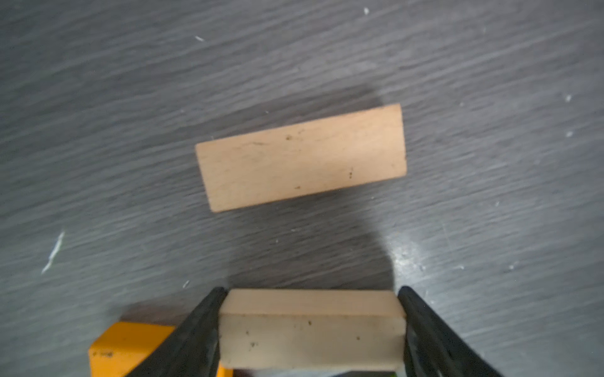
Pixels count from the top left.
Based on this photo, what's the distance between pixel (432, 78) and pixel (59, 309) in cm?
19.7 centimeters.
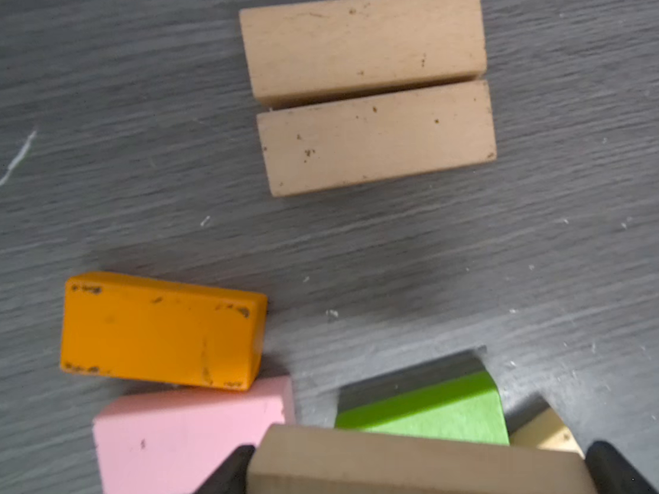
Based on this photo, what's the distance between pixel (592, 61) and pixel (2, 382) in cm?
23.4 centimeters.
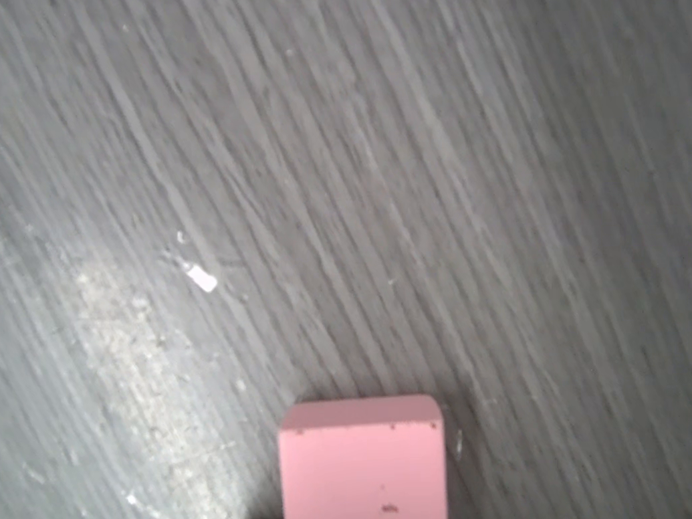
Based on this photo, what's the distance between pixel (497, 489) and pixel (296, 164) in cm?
7.5 centimeters.
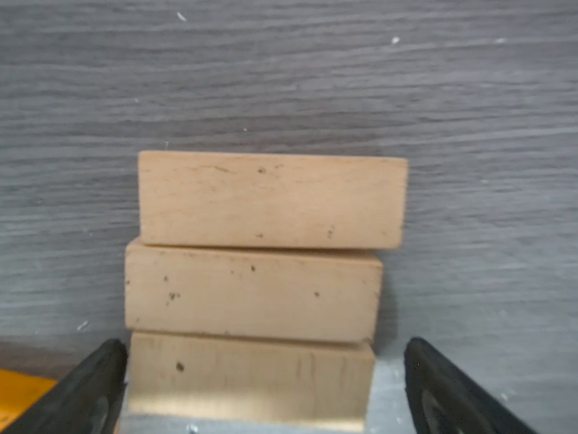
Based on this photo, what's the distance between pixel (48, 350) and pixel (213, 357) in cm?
6.2 centimeters.
